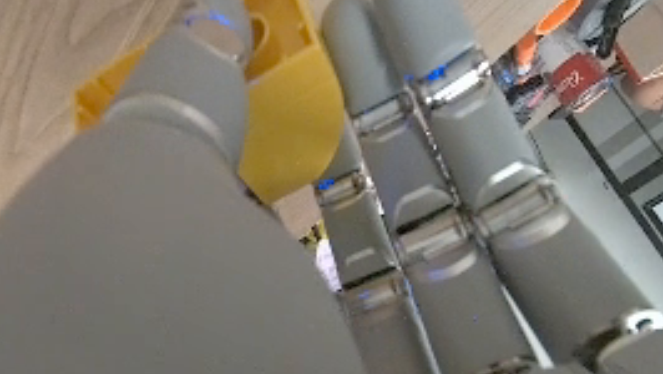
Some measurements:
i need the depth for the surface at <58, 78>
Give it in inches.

Estimated at 10.2 in.

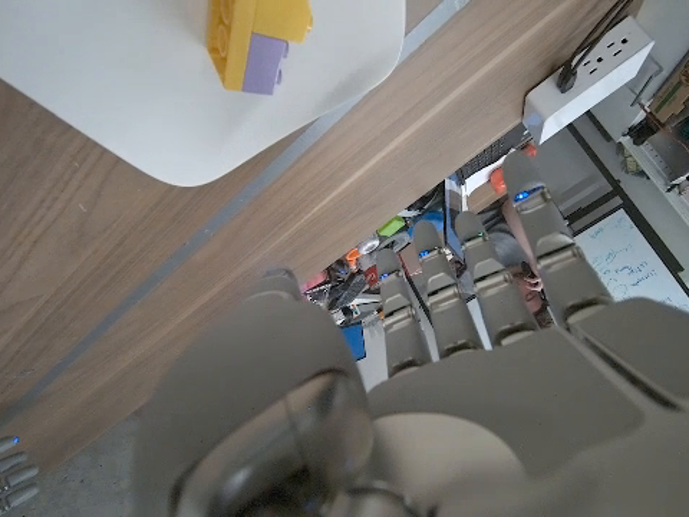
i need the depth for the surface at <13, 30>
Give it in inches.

Estimated at 6.3 in.

